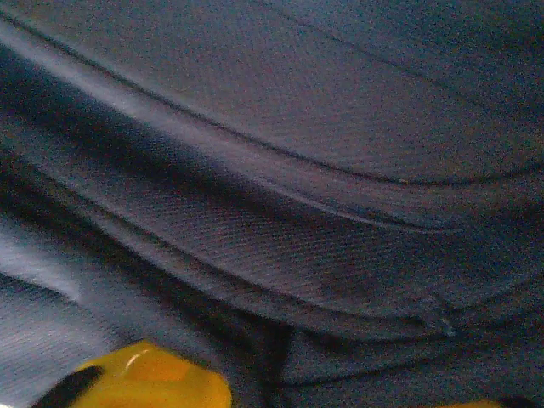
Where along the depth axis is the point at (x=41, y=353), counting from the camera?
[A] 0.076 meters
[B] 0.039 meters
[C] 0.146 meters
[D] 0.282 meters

[A] 0.076 meters

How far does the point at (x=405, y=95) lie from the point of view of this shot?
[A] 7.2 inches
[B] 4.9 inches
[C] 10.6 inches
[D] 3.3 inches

[D] 3.3 inches

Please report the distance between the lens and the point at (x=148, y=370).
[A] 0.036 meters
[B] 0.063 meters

[B] 0.063 meters

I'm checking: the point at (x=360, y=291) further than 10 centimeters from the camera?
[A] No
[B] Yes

[A] No

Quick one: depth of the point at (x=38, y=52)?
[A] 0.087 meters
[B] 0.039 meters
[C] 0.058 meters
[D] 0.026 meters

[A] 0.087 meters

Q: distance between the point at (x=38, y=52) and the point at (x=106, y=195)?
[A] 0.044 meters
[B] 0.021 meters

[A] 0.044 meters

